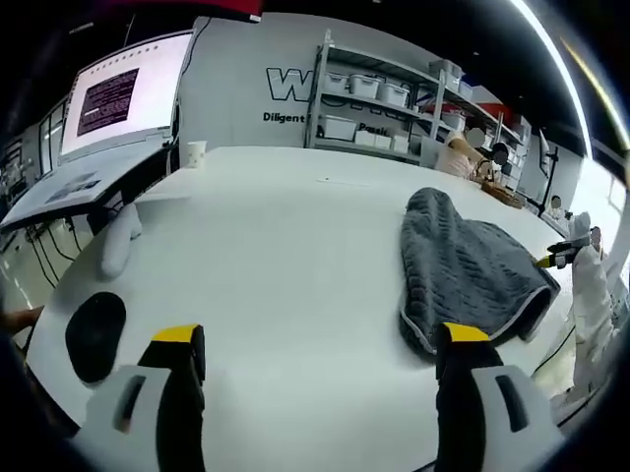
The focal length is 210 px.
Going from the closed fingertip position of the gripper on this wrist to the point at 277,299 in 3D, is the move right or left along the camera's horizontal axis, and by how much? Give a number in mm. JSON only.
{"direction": "left", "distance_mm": 38}

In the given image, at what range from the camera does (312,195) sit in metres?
0.439

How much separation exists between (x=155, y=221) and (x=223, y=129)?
2513mm

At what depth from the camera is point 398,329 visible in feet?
0.561

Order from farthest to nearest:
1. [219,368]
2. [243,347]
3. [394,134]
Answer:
[394,134]
[243,347]
[219,368]

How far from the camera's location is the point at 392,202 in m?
0.473

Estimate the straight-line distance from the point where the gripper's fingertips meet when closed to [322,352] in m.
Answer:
0.051

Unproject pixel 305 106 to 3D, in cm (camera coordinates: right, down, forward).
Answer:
(-17.2, -167.1, 234.1)

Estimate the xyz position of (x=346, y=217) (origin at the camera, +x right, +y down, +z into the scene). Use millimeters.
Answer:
(48, -30, 363)

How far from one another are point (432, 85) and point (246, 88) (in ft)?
8.149

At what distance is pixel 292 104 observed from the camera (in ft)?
7.543

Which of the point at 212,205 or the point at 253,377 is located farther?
the point at 212,205

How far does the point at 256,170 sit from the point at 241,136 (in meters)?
2.234

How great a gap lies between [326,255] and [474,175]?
5.412 ft

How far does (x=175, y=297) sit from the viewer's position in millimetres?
166

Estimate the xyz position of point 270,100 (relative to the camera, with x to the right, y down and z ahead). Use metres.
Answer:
(-0.621, -1.713, 2.207)

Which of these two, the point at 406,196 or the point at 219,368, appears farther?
the point at 406,196

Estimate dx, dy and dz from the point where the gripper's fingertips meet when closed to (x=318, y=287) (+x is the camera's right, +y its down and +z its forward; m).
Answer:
(0.002, 0.005, 0.088)

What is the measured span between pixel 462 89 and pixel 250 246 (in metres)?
3.464

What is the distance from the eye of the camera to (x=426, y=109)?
91.76 inches

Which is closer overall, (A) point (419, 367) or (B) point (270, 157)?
(A) point (419, 367)

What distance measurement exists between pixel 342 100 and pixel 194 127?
1.969m

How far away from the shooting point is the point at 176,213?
0.306m

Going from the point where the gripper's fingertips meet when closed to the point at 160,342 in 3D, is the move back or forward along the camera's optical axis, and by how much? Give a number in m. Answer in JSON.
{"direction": "back", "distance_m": 0.059}

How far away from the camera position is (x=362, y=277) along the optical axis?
0.764 feet

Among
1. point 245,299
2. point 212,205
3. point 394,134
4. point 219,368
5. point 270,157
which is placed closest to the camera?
point 219,368

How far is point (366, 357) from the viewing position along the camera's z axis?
0.480 feet
